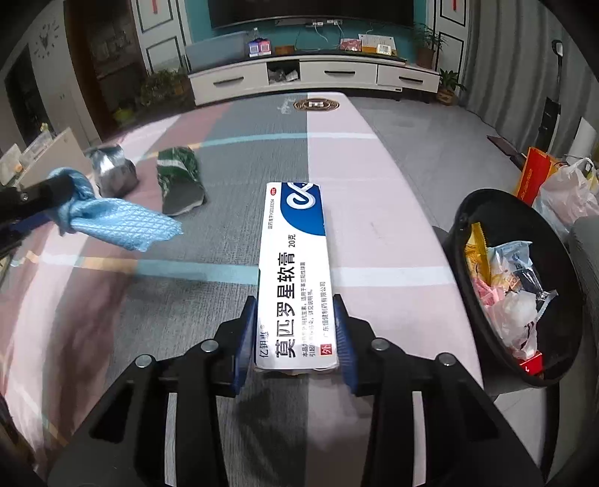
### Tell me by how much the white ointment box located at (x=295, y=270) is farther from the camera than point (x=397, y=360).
About 59 millimetres

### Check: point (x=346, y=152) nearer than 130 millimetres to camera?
Nope

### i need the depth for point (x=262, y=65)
About 1302 millimetres

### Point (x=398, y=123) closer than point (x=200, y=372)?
Nope

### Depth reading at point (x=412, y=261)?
About 158 millimetres

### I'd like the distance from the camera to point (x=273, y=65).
About 1340 millimetres

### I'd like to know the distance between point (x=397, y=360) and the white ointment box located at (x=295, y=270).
About 73 millimetres

